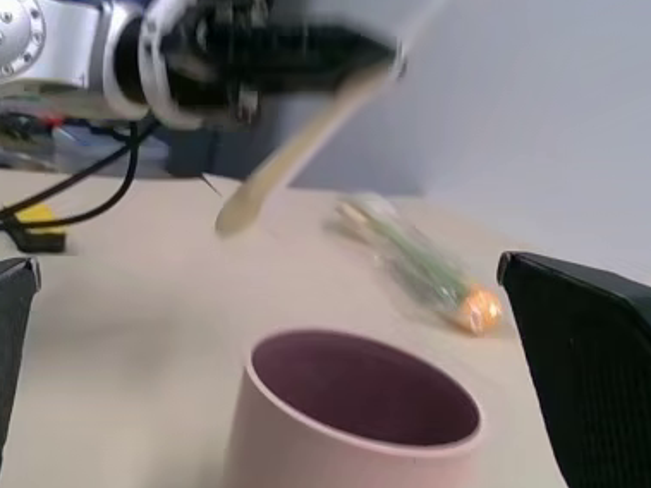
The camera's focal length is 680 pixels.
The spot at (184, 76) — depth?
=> 323 mm, roughly.
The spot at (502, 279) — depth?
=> 109 mm, roughly.
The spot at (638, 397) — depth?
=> 74 mm, roughly.
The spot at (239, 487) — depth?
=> 220 mm, roughly.
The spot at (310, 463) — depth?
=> 200 mm, roughly.
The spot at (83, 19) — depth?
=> 325 mm, roughly.
